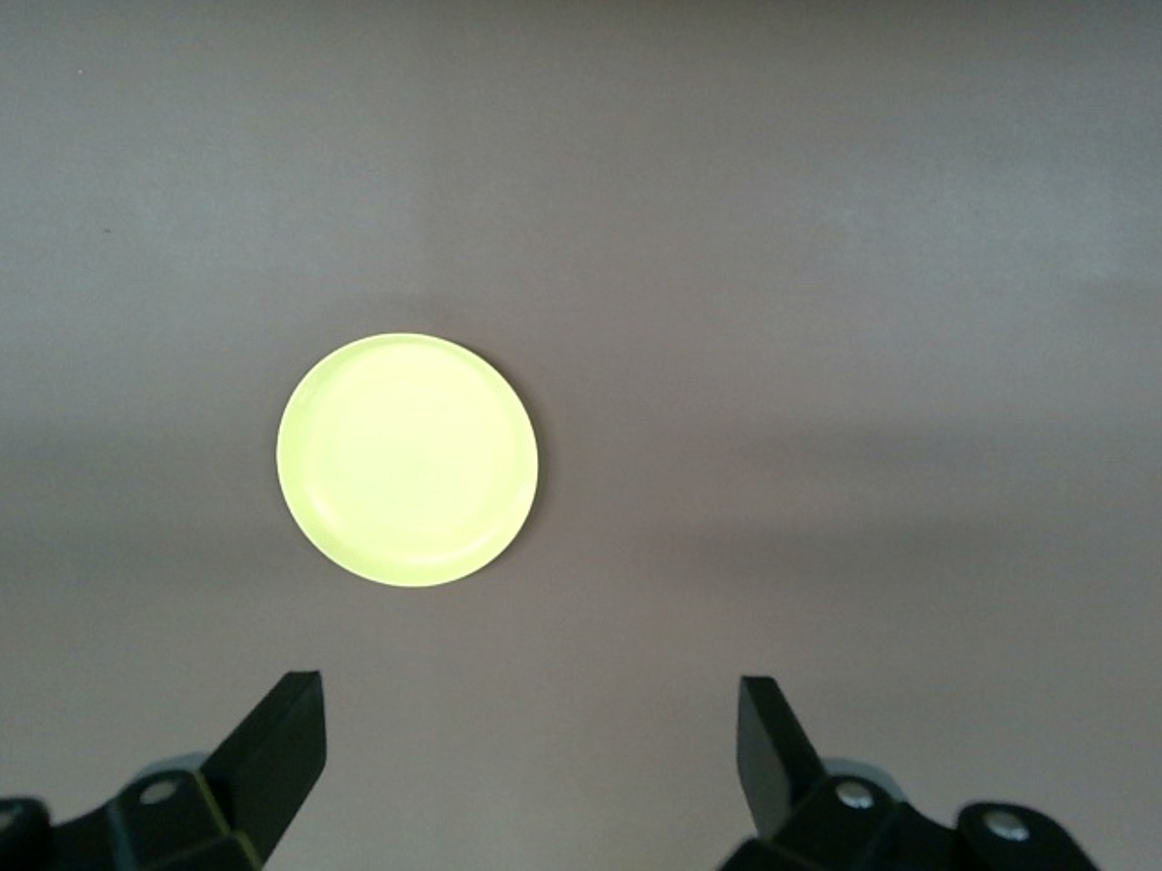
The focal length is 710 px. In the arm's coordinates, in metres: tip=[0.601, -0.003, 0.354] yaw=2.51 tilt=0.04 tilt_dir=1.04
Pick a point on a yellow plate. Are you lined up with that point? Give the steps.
Yellow plate: pixel (405, 436)
Where the gripper would land: (563, 442)
Gap right in the image ≈ -0.115 m
Gap up in the image ≈ 0.008 m
Image right, in the arm's axes = (cos(yaw), sin(yaw)) = (cos(2.51), sin(2.51)) = (-0.807, 0.590)
Image up, in the arm's axes = (-sin(yaw), cos(yaw)) = (-0.590, -0.807)
Move = gap right * image right + gap up * image up = -0.115 * (-0.807, 0.590) + 0.008 * (-0.590, -0.807) = (0.088, -0.074) m
Target = tip + move = (0.601, -0.003) + (0.088, -0.074) = (0.689, -0.077) m
Length of the move = sqrt(0.088^2 + (-0.074)^2) = 0.115 m
Lined up (within 0.02 m)? 0.115 >= 0.02, so no
